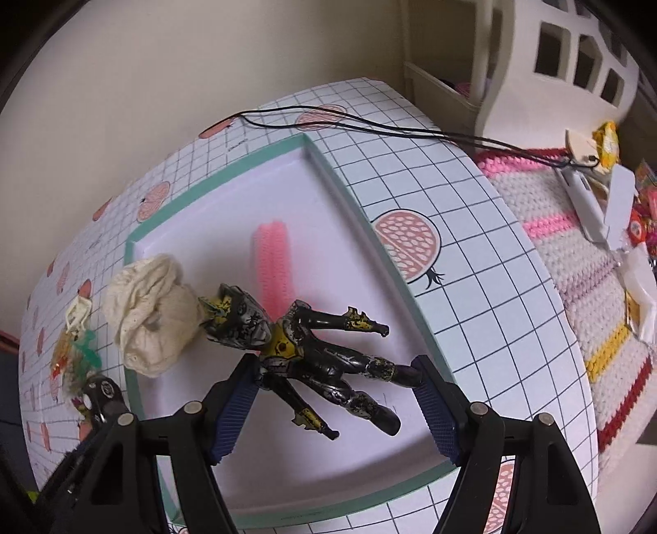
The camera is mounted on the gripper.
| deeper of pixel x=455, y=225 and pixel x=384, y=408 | pixel x=455, y=225 |
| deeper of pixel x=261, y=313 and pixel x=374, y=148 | pixel x=374, y=148 |
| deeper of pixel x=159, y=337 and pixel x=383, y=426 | pixel x=159, y=337 |
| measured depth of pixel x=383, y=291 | 0.17 meters |
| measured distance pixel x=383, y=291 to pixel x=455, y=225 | 0.09 meters |
